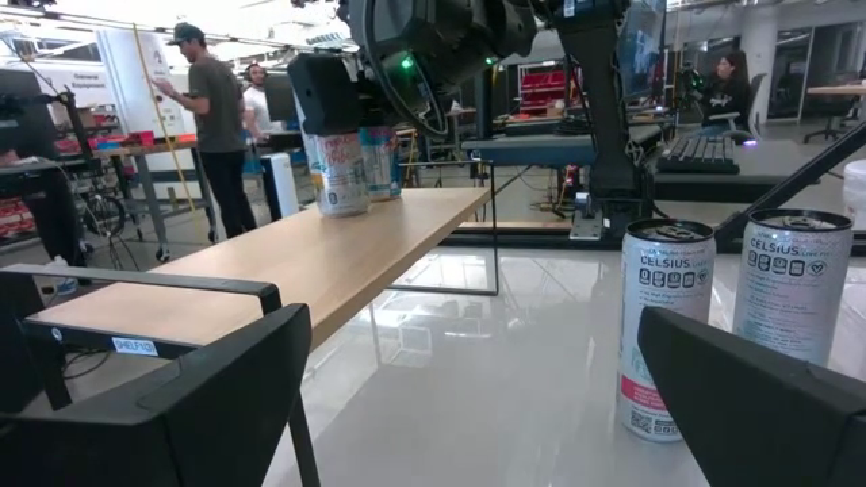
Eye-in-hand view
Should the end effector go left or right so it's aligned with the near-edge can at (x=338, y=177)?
left

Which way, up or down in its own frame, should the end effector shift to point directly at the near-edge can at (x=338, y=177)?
down

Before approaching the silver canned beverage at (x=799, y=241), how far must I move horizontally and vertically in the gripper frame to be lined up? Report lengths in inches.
right 8.8 in and down 1.4 in

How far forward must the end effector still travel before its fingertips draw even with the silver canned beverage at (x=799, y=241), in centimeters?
approximately 16.8 cm

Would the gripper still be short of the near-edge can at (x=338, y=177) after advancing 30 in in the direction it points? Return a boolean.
false

